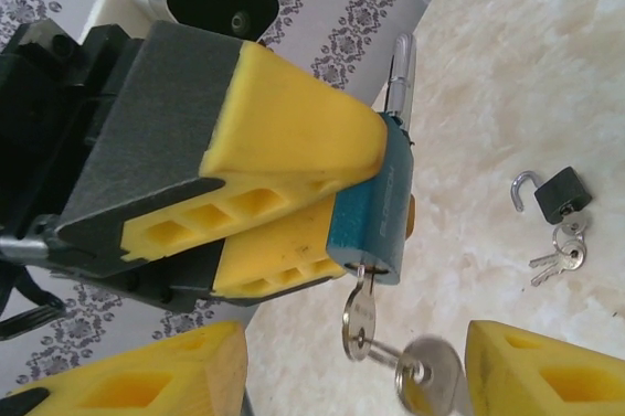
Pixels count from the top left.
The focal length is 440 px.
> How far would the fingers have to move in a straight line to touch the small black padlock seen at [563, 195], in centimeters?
About 23.9 cm.
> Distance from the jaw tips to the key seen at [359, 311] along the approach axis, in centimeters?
About 1.2 cm.
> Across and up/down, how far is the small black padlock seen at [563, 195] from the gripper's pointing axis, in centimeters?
Right: 13.9 cm, then down: 6.2 cm.
